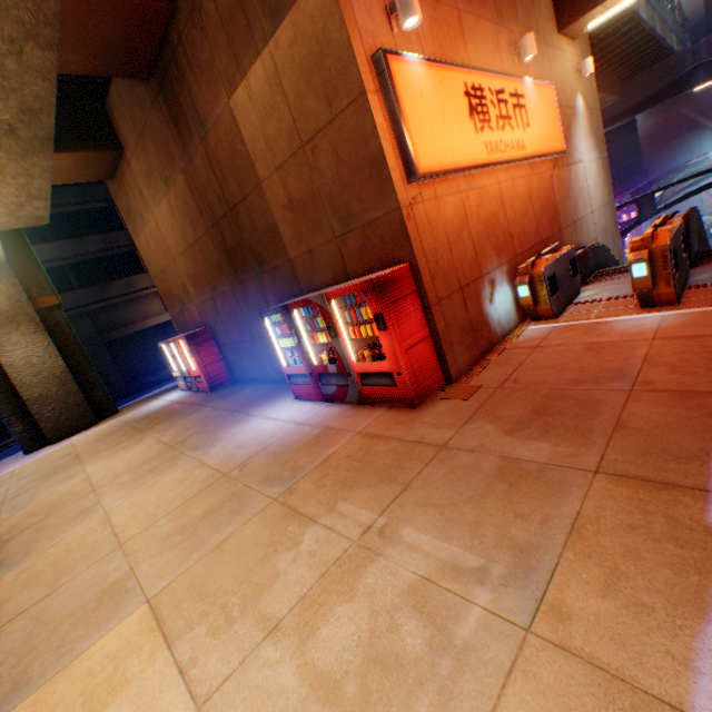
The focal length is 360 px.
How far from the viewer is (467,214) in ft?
20.5

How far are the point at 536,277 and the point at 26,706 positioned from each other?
27.3ft

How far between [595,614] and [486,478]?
1395 mm

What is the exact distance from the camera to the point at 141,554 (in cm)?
418

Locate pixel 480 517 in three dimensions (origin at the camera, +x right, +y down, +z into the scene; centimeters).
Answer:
(103, 135, 297)

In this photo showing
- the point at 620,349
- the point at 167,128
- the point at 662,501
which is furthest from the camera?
the point at 167,128

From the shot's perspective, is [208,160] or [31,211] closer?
[208,160]

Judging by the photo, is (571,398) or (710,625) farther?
(571,398)

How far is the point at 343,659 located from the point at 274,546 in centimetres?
144

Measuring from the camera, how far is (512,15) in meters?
7.89

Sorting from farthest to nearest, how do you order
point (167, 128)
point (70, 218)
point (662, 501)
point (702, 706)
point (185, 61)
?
point (70, 218) > point (167, 128) > point (185, 61) > point (662, 501) > point (702, 706)

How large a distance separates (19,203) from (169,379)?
44.7 ft

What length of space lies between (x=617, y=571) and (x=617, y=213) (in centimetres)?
3754

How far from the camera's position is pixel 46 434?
12.7m

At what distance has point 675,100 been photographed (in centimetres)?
3575

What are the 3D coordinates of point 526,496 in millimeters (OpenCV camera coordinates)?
(1444, 1190, 3010)

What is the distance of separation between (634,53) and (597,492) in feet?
115

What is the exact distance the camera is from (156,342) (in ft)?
91.8

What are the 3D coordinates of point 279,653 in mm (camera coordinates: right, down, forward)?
(-525, 2051, 2453)

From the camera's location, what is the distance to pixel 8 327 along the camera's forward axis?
39.2 feet

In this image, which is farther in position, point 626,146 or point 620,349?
point 626,146

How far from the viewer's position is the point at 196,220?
30.8 ft

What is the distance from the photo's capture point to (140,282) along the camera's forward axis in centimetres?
2450
